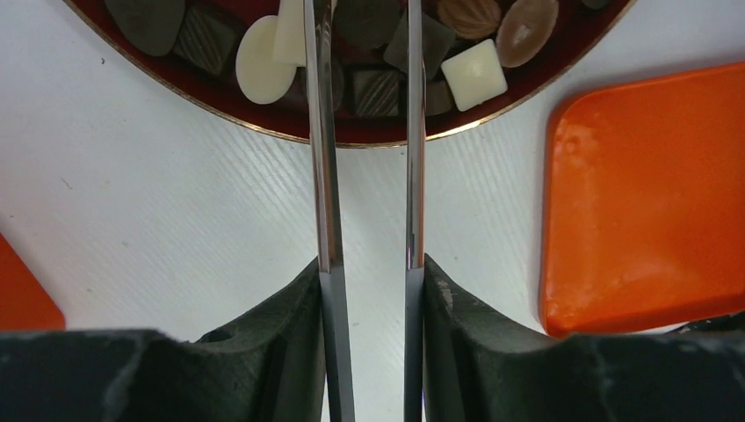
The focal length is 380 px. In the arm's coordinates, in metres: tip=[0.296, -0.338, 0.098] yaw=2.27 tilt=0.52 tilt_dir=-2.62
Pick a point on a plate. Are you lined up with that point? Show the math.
Plate: at (278, 119)
Spot straight below the gripper: (360, 191)
Offset right in the image ≈ -0.040 m
Offset up in the image ≈ 0.047 m
Image right, in the arm's axes = (cos(yaw), sin(yaw)) = (cos(2.27), sin(2.27)) = (-0.644, 0.765)
Image up, in the arm's axes = (-sin(yaw), cos(yaw)) = (-0.765, -0.644)
Move = offset right × image right + offset up × image up = -0.040 × (-0.644, 0.765) + 0.047 × (-0.765, -0.644) = (-0.010, -0.061) m
New position = tip + move = (0.296, -0.338) + (-0.010, -0.061) = (0.286, -0.399) m
Length of the move = √((-0.010)² + (-0.061)²) = 0.062 m
Lined up (within 0.02 m)? 0.062 ≥ 0.02, so no
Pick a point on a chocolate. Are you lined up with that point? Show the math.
Chocolate: at (146, 18)
Spot straight below the gripper: (360, 191)
Offset right in the image ≈ -0.091 m
Offset up in the image ≈ 0.091 m
Image right, in the arm's axes = (cos(yaw), sin(yaw)) = (cos(2.27), sin(2.27)) = (-0.644, 0.765)
Image up, in the arm's axes = (-sin(yaw), cos(yaw)) = (-0.765, -0.644)
Move = offset right × image right + offset up × image up = -0.091 × (-0.644, 0.765) + 0.091 × (-0.765, -0.644) = (-0.011, -0.128) m
New position = tip + move = (0.296, -0.338) + (-0.011, -0.128) = (0.285, -0.466) m
Length of the move = √((-0.011)² + (-0.128)²) = 0.128 m
Lined up (within 0.02 m)? 0.128 ≥ 0.02, so no
